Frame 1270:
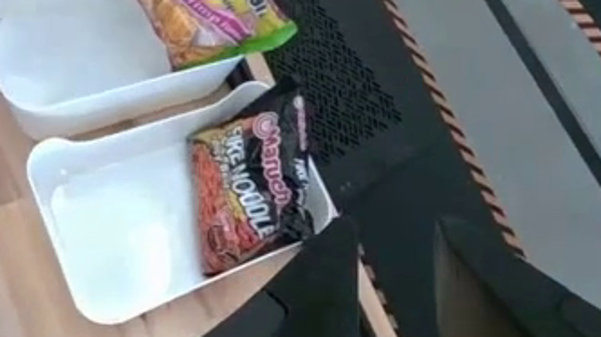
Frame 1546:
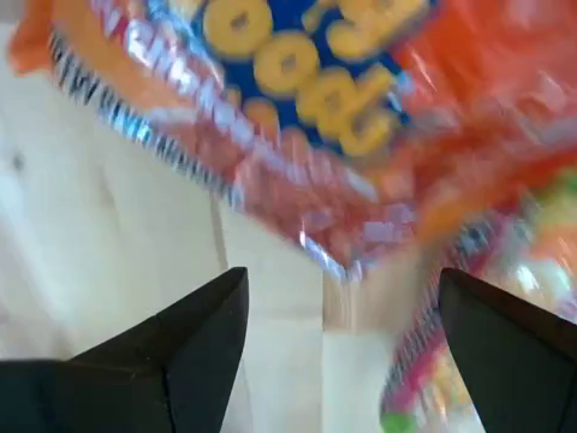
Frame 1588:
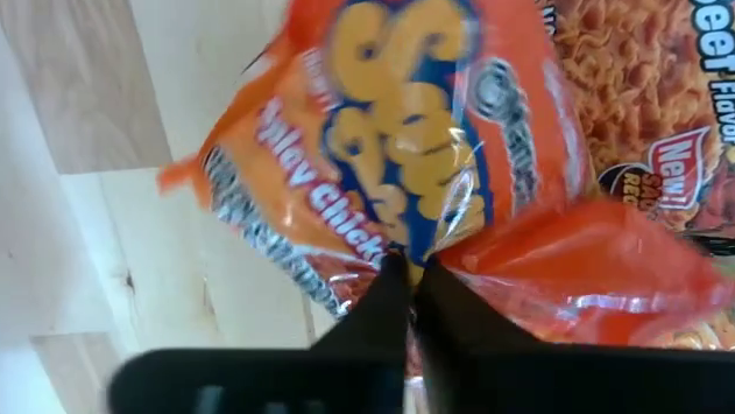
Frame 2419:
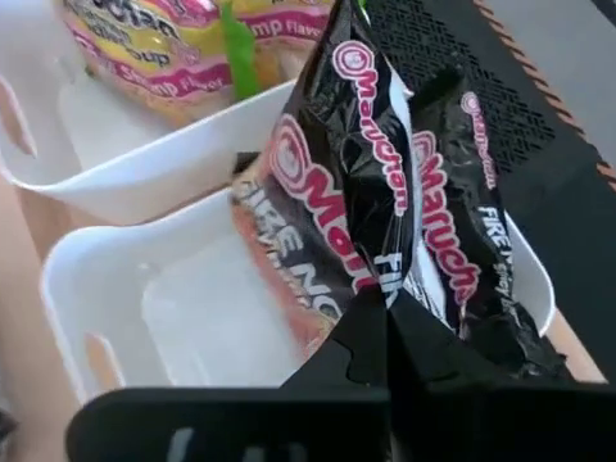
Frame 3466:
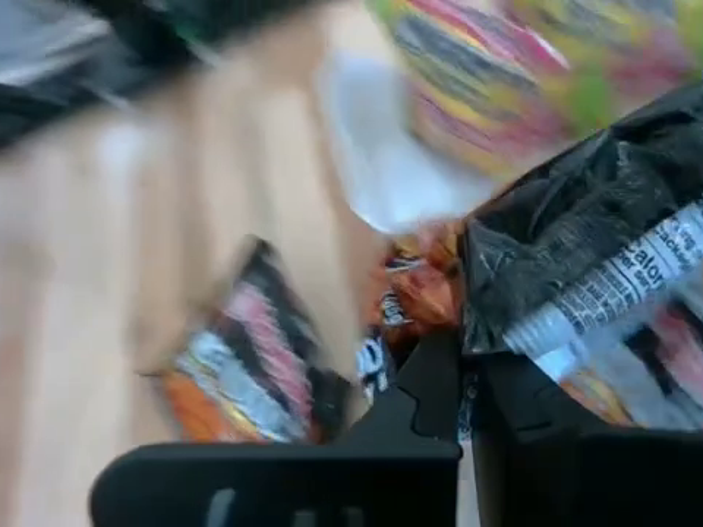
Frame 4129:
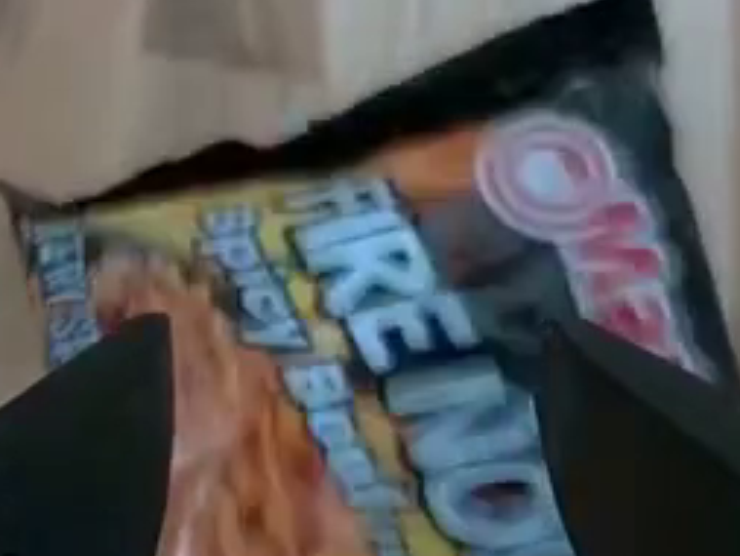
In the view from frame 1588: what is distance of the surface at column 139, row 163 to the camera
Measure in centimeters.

14.3 cm

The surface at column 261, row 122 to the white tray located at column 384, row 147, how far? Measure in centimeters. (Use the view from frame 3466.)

15.4 cm

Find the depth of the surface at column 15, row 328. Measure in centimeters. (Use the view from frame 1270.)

44.9 cm

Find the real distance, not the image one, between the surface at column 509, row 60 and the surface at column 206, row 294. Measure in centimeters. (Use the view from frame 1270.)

164.9 cm

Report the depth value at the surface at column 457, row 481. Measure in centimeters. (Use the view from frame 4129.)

14.6 cm

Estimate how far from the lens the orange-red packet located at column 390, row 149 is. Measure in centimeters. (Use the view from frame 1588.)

9.2 cm

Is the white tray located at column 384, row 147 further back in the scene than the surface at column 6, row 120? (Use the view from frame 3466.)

No

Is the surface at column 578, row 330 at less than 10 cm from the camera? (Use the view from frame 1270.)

Yes

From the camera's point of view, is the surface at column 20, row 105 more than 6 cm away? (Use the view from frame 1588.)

Yes

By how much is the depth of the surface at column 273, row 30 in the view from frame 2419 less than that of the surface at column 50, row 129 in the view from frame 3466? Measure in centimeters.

32.2 cm

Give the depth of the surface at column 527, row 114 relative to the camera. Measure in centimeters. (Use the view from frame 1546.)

8.9 cm

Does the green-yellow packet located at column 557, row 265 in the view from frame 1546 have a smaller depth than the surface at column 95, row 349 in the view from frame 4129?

No

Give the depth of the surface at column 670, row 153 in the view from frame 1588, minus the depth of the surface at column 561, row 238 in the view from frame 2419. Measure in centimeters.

-97.4 cm

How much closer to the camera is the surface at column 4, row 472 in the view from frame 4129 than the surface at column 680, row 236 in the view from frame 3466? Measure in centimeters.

3.9 cm

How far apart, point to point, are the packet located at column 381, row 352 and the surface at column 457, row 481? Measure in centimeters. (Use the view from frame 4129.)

2.2 cm

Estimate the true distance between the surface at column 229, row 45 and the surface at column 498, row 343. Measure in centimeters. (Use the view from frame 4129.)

9.2 cm

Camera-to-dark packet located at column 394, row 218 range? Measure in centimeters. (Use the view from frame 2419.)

9.5 cm

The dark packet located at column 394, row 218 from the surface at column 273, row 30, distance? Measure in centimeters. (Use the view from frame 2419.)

19.3 cm

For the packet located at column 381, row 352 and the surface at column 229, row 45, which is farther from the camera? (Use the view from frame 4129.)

The surface at column 229, row 45

